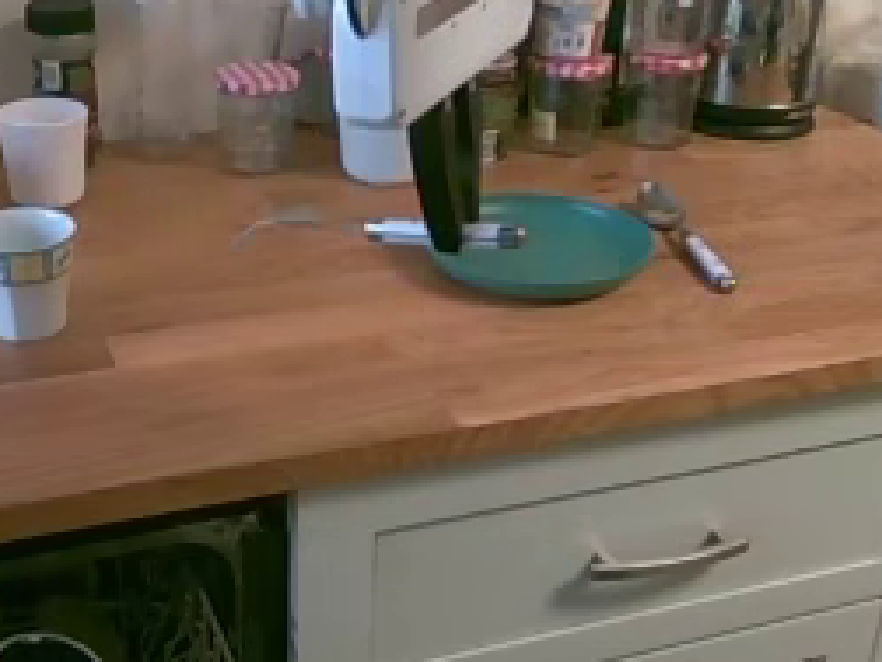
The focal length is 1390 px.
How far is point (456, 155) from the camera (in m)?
0.77
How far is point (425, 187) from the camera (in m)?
0.78
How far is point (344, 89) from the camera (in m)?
0.69
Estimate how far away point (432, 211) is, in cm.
78.7
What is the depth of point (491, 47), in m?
0.78
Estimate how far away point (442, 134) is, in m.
0.76
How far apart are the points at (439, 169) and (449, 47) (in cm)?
7.3
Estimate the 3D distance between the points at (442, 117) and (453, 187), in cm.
4.3
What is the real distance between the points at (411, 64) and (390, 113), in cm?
2.9
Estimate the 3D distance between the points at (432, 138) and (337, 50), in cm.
10.2
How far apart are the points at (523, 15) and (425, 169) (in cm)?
12.0
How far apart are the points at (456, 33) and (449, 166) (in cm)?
7.4
